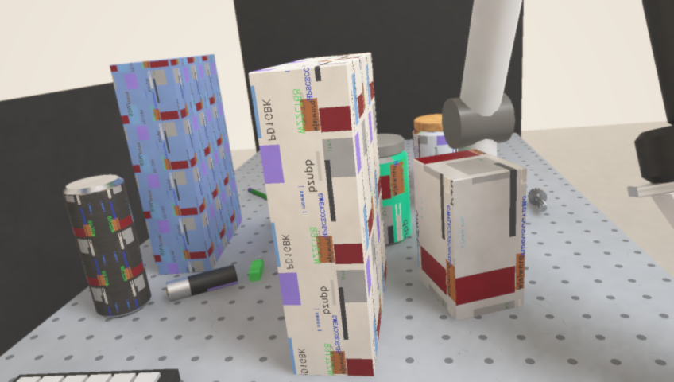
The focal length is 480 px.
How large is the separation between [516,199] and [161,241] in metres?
0.379

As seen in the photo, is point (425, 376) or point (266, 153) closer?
point (266, 153)

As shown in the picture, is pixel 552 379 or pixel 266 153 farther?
pixel 552 379

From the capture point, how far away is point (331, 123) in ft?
0.972

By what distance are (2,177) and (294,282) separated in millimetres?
719

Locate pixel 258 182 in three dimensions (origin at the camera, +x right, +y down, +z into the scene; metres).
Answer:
(-0.146, -0.016, 0.890)

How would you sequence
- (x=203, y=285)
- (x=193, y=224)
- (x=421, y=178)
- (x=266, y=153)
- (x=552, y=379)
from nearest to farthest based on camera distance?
(x=266, y=153), (x=552, y=379), (x=421, y=178), (x=203, y=285), (x=193, y=224)

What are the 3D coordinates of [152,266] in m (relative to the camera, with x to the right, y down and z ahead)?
(-0.224, 0.091, 0.578)

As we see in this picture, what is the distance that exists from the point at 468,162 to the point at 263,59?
80.0 cm

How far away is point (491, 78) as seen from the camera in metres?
0.530

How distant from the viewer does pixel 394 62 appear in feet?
3.501

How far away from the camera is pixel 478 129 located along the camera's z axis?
0.562 m

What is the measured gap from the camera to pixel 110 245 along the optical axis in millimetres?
444

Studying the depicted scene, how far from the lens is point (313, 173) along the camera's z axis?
1.012 ft

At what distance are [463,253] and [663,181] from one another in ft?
0.525

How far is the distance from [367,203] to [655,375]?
229 mm

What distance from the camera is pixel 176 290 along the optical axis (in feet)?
1.576

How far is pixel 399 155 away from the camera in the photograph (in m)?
0.542

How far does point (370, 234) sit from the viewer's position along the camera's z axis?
0.371m

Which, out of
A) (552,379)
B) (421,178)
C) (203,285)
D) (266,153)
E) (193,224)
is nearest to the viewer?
(266,153)

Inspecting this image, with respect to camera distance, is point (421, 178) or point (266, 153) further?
point (421, 178)

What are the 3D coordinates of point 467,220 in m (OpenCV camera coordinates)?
(0.105, 0.024, 0.382)

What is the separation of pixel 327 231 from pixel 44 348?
304 mm
